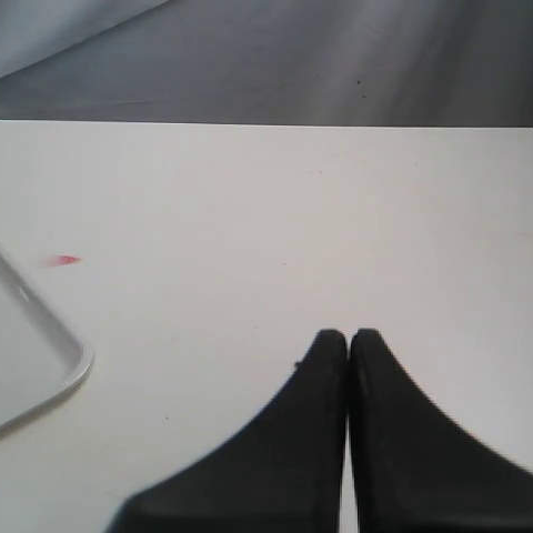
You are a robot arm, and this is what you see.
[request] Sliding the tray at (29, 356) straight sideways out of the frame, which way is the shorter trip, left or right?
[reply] Left
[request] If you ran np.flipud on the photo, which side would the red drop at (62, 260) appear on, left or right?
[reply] Left
